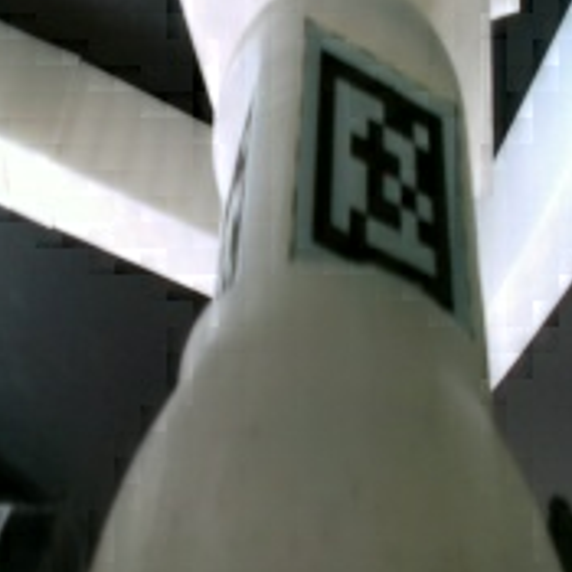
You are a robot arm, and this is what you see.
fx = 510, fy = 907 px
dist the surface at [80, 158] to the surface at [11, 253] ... 9.3 centimeters.
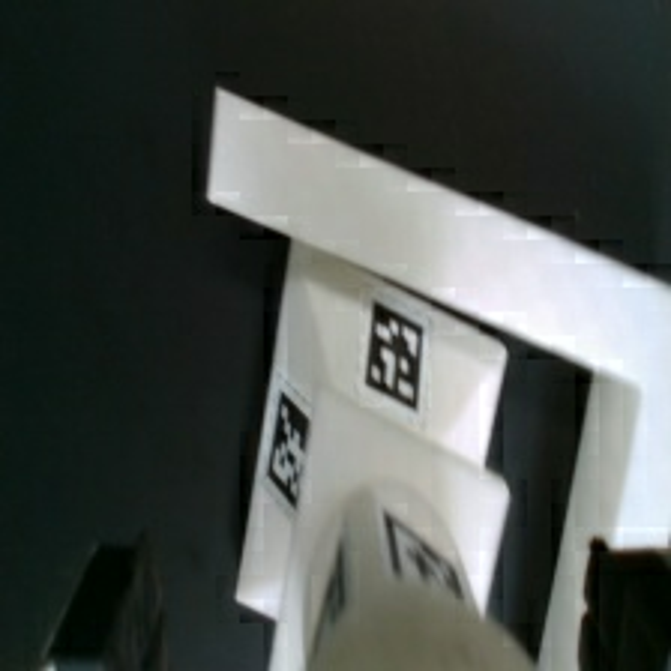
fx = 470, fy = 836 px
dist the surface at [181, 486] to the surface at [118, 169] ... 7.4 centimeters.
